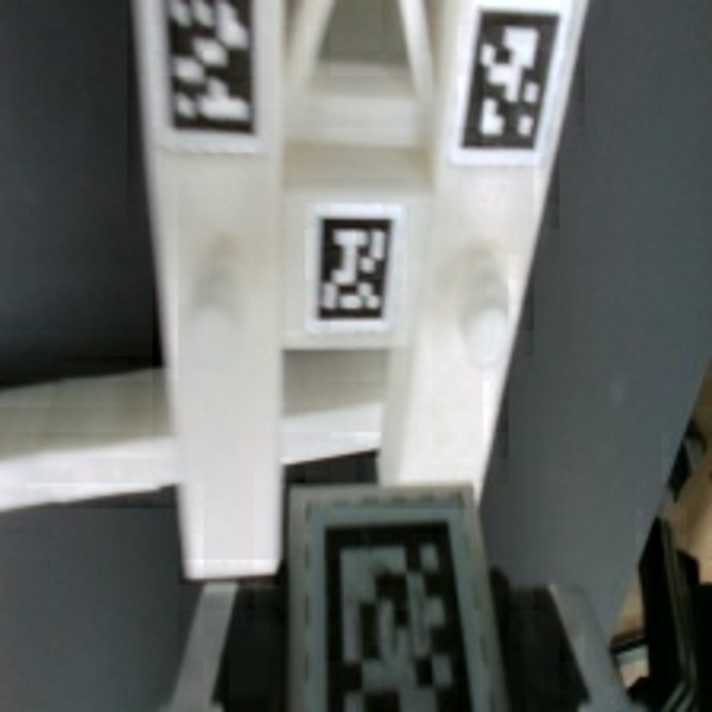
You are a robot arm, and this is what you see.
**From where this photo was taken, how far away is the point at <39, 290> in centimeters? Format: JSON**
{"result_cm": 25}

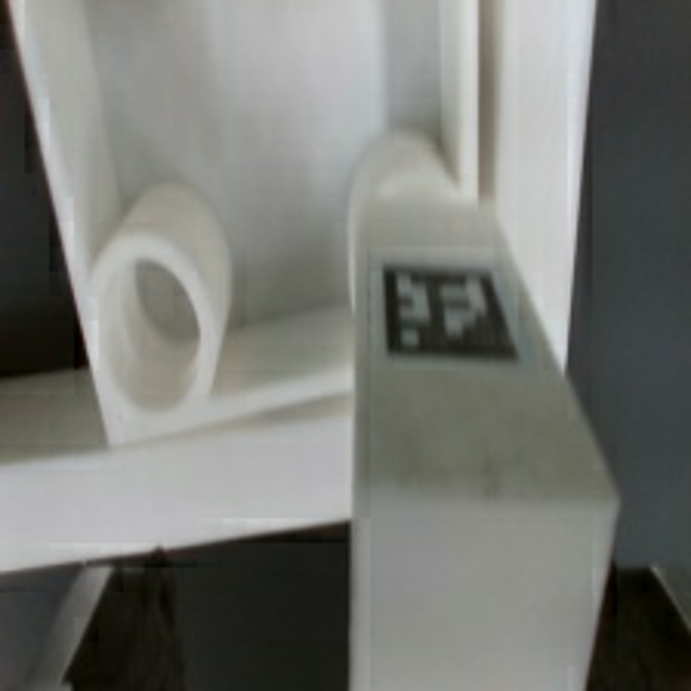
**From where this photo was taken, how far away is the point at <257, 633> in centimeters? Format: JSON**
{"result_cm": 19}

